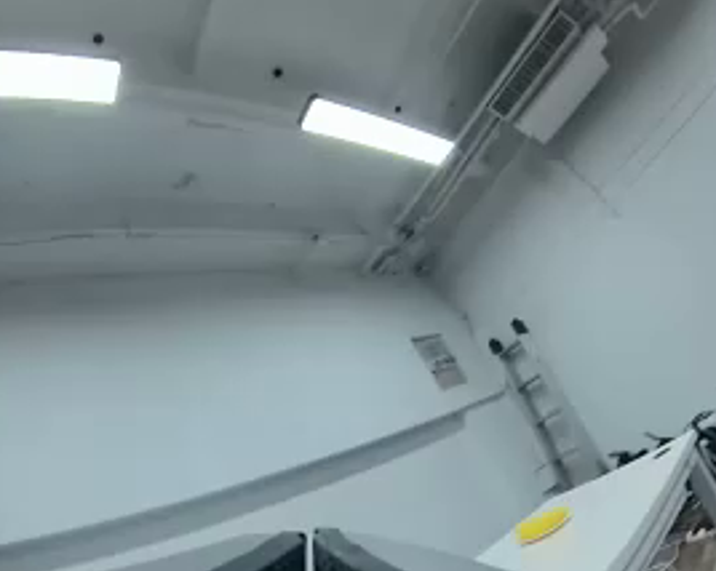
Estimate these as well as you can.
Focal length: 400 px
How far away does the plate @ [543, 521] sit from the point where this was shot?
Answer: Roughly 1.00 meters.
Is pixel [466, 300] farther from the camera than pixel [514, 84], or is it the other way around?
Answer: Pixel [466, 300].
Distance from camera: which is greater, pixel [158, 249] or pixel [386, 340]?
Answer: Pixel [386, 340].
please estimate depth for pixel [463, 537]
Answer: Roughly 2.58 meters.
